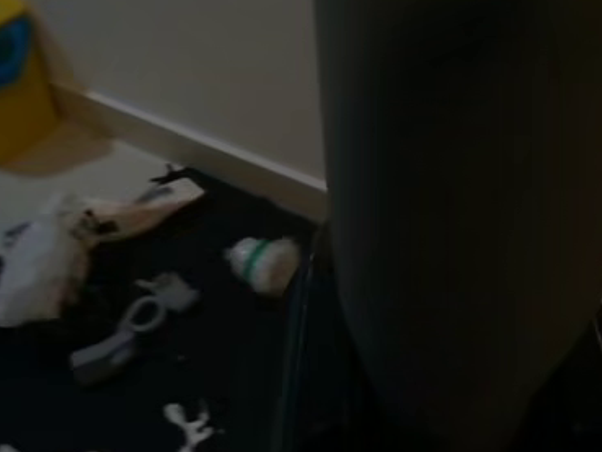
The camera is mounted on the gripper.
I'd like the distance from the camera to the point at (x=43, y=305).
It's about 34.5 inches away.
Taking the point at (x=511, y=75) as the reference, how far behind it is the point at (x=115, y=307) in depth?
Close to 34.1 inches.
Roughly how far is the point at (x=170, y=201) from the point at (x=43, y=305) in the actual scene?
Just about 8.9 inches.
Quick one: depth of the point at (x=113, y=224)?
I'd estimate 38.9 inches.
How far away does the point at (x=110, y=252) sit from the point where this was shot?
I'd say 38.9 inches.
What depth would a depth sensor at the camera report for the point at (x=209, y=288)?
Close to 36.7 inches.
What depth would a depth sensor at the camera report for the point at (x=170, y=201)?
Its depth is about 39.7 inches.
